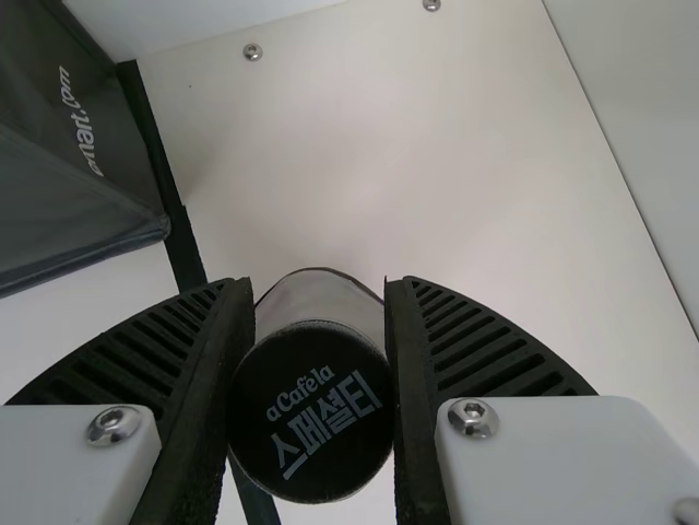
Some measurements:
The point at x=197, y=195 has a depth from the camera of 0.29m.
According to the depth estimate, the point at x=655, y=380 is 0.29m from the camera.
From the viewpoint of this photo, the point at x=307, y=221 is 0.29m away.
